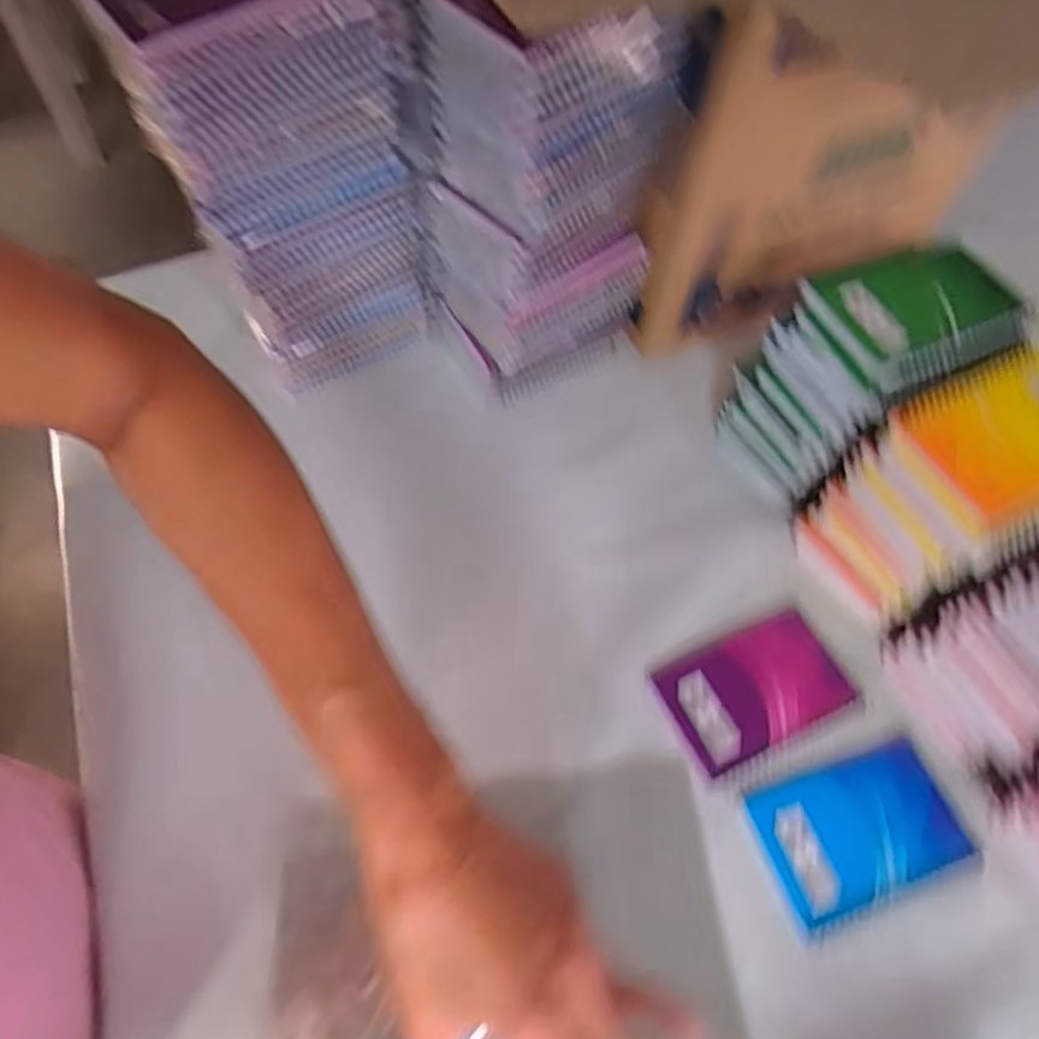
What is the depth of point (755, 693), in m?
0.47
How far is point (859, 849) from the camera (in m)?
0.43
